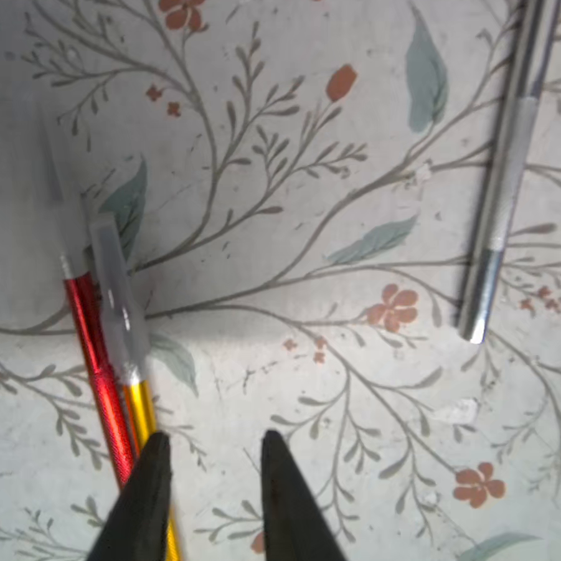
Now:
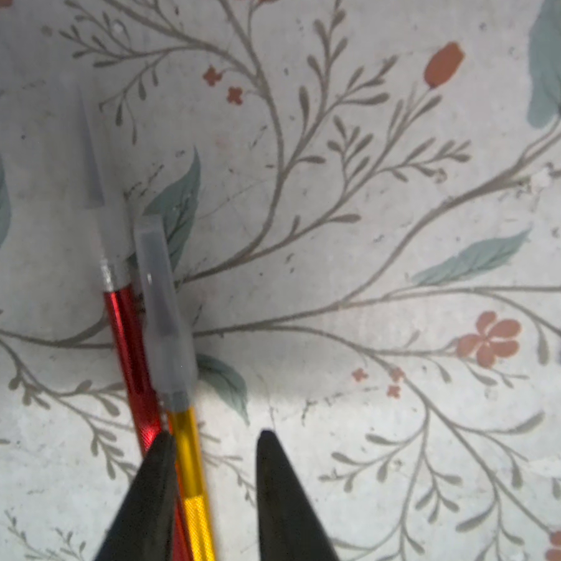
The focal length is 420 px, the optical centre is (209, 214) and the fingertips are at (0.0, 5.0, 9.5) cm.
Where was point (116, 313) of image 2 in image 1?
[75, 299]
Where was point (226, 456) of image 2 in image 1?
[179, 425]
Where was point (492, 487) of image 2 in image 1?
[406, 436]
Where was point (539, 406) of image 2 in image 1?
[438, 362]
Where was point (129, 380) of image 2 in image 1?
[90, 361]
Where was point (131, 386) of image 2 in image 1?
[92, 367]
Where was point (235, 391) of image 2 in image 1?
[184, 365]
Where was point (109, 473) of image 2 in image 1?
[73, 450]
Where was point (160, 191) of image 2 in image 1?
[113, 191]
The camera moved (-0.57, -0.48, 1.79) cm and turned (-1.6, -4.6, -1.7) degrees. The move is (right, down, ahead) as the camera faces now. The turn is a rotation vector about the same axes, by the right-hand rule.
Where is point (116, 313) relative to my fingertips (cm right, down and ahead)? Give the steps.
In image 1: (75, 299)
Lens distortion: small
With the camera's turn undone = (75, 299) rotated by (1.6, 4.6, 1.7) degrees = (110, 282)
Parallax in y = 282 - 313 = -31 px
Pixels from centre = 282 - 214 = 68 px
Depth = (focal length · move down - pixels from centre · move ahead) / parallax = (420 · (-0.48) - 68 · 1.79) / (-31) = (-201.6 - 121.72) / (-31) = -323.32 / (-31) = 10.4 cm
Right of the camera ≈ -2.3 cm
Down from the camera ≈ 2.3 cm
Offset = (right, down, depth) - fingertips = (-2.3, 2.3, 10.4) - (0.0, 5.0, 9.5) = (-2.3, -2.7, 0.9) cm
Would closing now pinch that exact spot? no
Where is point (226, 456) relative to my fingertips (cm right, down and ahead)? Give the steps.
In image 1: (179, 425)
Lens distortion: small
With the camera's turn undone = (179, 425) rotated by (1.6, 4.6, 1.7) degrees = (207, 409)
Parallax in y = 409 - 456 = -47 px
Pixels from centre = 409 - 214 = 195 px
Depth = (focal length · move down - pixels from centre · move ahead) / parallax = (420 · (-0.48) - 195 · 1.79) / (-47) = (-201.6 - 349.05) / (-47) = -550.65 / (-47) = 11.7 cm
Right of the camera ≈ 0.5 cm
Down from the camera ≈ 6.3 cm
Offset = (right, down, depth) - fingertips = (0.5, 6.3, 11.7) - (0.0, 5.0, 9.5) = (0.5, 1.3, 2.2) cm
Would closing now pinch that exact spot? no
